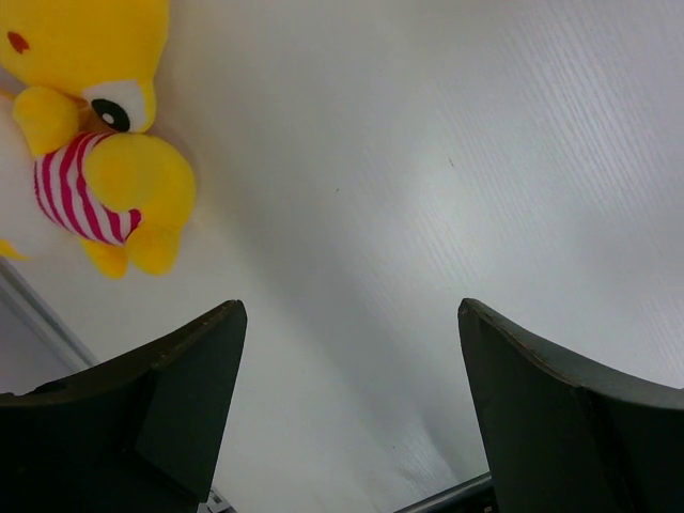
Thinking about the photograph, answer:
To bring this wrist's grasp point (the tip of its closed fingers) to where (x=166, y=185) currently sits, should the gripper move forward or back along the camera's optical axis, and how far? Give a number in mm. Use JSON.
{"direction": "forward", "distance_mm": 118}

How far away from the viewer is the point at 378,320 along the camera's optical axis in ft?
1.135

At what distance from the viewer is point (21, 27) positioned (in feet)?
0.695

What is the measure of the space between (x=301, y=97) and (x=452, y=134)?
110mm

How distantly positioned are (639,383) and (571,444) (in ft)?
0.061

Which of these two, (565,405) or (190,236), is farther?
(190,236)

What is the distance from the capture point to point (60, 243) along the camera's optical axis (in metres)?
0.294

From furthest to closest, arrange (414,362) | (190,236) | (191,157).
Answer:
1. (414,362)
2. (190,236)
3. (191,157)

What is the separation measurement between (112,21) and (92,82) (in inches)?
1.51

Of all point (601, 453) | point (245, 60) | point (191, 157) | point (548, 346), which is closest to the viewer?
point (601, 453)

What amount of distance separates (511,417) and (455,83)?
9.65 inches

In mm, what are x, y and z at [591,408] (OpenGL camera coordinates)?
(39, -24, -66)

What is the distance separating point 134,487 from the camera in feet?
0.254

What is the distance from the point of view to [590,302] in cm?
33.2

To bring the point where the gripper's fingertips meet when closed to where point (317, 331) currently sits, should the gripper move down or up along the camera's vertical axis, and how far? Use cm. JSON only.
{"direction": "down", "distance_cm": 4.4}

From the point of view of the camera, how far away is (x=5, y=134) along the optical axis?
0.238 metres

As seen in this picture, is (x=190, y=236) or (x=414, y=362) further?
(x=414, y=362)

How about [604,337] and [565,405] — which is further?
[604,337]

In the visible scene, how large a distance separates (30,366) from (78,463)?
40.0 cm

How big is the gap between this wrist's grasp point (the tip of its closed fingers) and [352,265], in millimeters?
183

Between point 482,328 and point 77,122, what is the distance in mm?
264

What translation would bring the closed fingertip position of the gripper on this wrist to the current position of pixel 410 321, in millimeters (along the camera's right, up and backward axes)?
(51, -34, -195)

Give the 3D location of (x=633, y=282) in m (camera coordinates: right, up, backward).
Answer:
(0.225, -0.020, -0.325)

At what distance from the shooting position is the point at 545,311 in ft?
1.103

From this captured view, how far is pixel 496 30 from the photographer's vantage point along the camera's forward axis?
273 mm

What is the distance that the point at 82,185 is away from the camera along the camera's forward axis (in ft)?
0.807

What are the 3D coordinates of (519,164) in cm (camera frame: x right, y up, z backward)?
(12.5, 6.7, -30.0)
